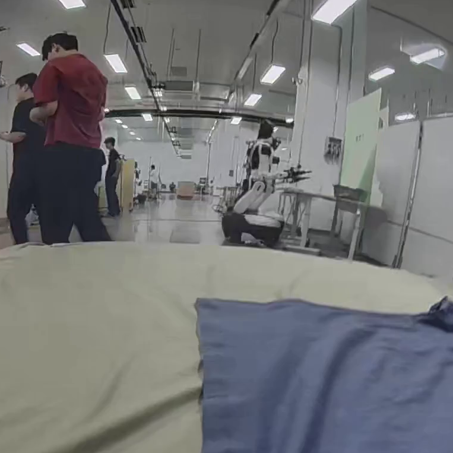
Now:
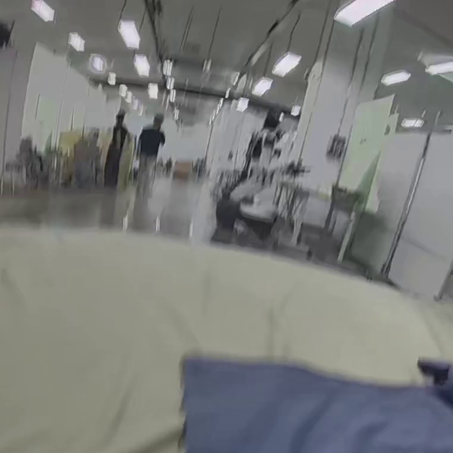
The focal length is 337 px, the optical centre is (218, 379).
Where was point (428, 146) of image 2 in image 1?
[422, 134]
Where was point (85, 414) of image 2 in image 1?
[78, 387]
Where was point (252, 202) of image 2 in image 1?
[257, 213]
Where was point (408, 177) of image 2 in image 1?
[407, 167]
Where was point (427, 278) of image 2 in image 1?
[439, 263]
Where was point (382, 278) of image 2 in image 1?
[394, 267]
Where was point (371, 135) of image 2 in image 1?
[365, 130]
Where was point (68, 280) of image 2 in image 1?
[69, 280]
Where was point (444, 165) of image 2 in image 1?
[441, 150]
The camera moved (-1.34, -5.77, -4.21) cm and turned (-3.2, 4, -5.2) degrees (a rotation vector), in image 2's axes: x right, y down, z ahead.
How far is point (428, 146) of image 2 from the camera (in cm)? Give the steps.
Same point in image 1: (422, 134)
Lens distortion: too large to triangulate
Depth by eye ≈ 252.0 cm
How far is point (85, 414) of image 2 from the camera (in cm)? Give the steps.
Same point in image 1: (78, 387)
Lens distortion: too large to triangulate
Depth by eye ≈ 33.1 cm
